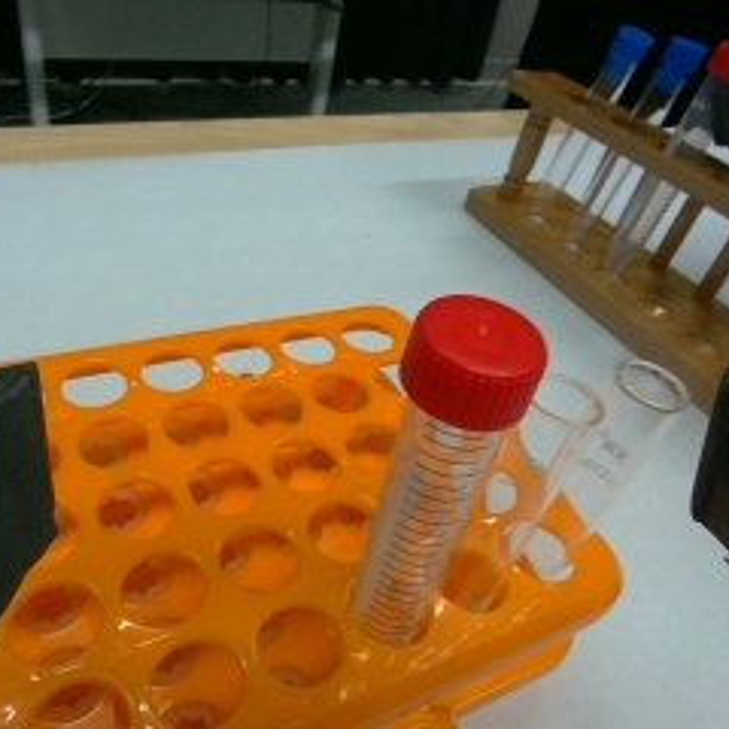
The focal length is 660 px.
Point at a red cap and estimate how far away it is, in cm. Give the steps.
Pixel: (472, 366)
Edge pixels: (412, 336), (532, 388)
Span in pixels = sqrt((532 - 412)^2 + (388 - 336)^2) = 131 px
True span ≈ 1.8 cm
Distance = focal length * true span / span in pixels = 660 * 1.8 / 131 = 9.1 cm
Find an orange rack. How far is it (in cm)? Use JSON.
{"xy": [174, 627], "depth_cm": 13.6}
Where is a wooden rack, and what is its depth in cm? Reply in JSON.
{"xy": [660, 311], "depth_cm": 33.4}
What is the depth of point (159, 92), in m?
2.094
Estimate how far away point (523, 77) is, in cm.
35.8
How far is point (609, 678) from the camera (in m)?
0.195
